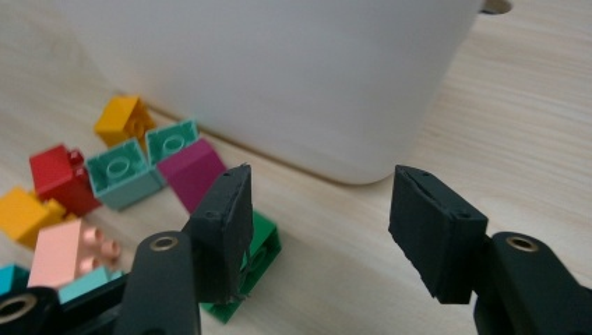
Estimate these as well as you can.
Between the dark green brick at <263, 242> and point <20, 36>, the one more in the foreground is the dark green brick at <263, 242>.
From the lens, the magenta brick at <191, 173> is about 167 millimetres away.
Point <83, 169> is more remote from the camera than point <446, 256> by 105 millimetres.
